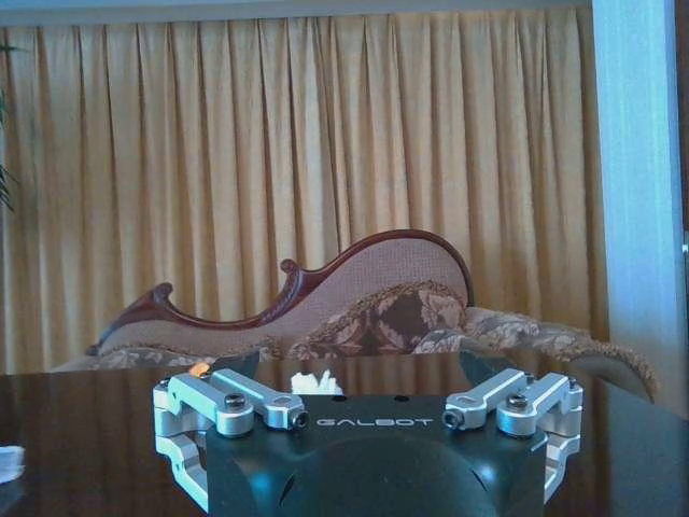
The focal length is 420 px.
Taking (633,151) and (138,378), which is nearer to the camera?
(138,378)

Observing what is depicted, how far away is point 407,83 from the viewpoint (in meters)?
2.462

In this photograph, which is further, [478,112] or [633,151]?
[478,112]

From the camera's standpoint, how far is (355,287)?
1.827 m

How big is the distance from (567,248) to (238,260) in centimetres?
192.6

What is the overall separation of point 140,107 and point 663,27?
2.509 meters

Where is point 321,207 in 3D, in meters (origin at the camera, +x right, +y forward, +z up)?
(-0.103, 2.363, 0.297)

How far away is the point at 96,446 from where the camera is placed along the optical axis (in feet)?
1.315

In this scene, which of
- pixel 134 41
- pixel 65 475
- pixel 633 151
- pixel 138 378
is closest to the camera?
pixel 65 475

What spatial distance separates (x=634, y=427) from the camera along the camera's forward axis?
0.399m

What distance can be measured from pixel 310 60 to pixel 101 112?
1220 millimetres

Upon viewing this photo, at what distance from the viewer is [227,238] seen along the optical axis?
238.7 centimetres

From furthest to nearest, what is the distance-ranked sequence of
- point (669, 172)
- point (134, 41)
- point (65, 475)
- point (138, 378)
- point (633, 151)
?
point (134, 41), point (633, 151), point (669, 172), point (138, 378), point (65, 475)

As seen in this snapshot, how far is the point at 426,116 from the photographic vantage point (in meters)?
2.459

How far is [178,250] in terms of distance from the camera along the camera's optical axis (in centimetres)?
238.8

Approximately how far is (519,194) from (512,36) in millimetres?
938

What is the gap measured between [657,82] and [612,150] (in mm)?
353

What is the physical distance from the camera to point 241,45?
2.400 meters

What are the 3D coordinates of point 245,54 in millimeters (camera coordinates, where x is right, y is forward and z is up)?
(-536, 2401, 1179)

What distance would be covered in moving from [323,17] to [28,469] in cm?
259.4

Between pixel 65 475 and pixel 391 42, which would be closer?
pixel 65 475

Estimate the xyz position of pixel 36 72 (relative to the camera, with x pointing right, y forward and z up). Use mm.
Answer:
(-1711, 2359, 1058)

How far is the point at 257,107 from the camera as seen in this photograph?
2.400m
